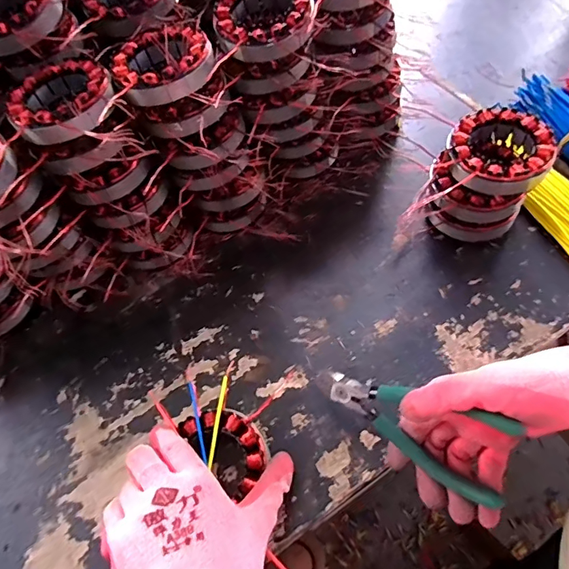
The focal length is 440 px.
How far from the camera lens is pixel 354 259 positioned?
461mm

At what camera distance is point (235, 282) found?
46.5 cm

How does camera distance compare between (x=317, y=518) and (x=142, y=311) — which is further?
(x=142, y=311)

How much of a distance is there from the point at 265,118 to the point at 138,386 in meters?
0.287

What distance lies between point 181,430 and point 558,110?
49.7 cm

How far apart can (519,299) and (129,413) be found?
1.232ft

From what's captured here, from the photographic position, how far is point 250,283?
46.1 cm

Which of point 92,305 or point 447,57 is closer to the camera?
point 92,305

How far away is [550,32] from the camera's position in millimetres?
596

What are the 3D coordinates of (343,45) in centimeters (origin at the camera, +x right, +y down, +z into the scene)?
(5.8, -23.7, 42.7)

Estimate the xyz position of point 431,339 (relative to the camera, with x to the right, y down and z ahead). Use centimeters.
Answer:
(13.5, 4.9, 40.5)

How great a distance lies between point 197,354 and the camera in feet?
1.414

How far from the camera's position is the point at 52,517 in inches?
14.71

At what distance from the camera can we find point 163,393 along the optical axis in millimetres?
414

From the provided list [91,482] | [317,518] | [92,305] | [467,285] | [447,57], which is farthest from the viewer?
[447,57]

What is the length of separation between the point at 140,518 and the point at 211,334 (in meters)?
0.188

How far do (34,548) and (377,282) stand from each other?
0.372m

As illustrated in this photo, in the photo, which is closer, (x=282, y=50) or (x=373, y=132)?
(x=282, y=50)

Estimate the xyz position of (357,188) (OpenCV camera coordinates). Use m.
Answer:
(0.083, -0.111, 0.500)

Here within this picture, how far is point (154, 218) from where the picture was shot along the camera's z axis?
0.447 meters

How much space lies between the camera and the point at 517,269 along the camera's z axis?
427 millimetres

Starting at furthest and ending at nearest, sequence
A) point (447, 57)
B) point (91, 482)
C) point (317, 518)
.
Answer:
point (447, 57)
point (91, 482)
point (317, 518)

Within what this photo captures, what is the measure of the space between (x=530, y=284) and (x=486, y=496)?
8.05 inches
